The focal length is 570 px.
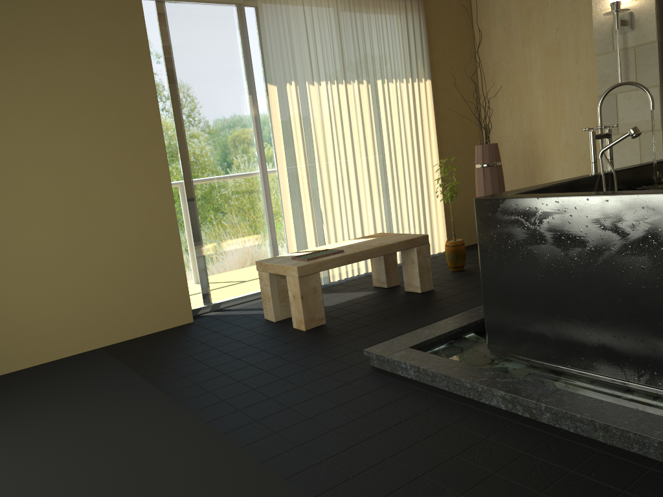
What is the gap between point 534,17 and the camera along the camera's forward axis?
5107mm

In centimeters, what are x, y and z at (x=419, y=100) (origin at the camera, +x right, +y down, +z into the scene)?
(80, -126, 522)

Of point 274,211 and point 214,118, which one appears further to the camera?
point 274,211

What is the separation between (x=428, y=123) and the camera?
5.29 meters

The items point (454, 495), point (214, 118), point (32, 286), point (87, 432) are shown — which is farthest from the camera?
point (214, 118)

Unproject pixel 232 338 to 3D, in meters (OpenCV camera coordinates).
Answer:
(-0.61, 0.61, 3.52)

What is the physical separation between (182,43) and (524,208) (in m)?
2.86

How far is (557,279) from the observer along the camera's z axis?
2.29m

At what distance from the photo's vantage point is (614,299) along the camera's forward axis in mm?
2112

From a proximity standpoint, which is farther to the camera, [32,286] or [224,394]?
[32,286]

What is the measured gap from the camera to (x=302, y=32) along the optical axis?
445 cm

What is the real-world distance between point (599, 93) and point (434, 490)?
148 inches

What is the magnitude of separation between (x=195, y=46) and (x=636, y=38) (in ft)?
10.5

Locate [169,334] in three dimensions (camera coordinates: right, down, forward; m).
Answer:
(-1.07, 0.63, 3.80)

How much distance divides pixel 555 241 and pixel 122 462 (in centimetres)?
185

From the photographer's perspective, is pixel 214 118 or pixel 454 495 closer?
pixel 454 495

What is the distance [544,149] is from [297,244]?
250 centimetres

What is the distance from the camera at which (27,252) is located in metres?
3.42

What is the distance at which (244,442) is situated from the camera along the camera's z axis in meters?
2.14

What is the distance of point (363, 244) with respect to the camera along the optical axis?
3978 mm

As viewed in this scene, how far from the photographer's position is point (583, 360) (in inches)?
89.1

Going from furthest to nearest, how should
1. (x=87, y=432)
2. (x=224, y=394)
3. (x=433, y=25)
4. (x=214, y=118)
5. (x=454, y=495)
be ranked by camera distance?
1. (x=433, y=25)
2. (x=214, y=118)
3. (x=224, y=394)
4. (x=87, y=432)
5. (x=454, y=495)

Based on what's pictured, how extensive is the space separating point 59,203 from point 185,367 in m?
1.34
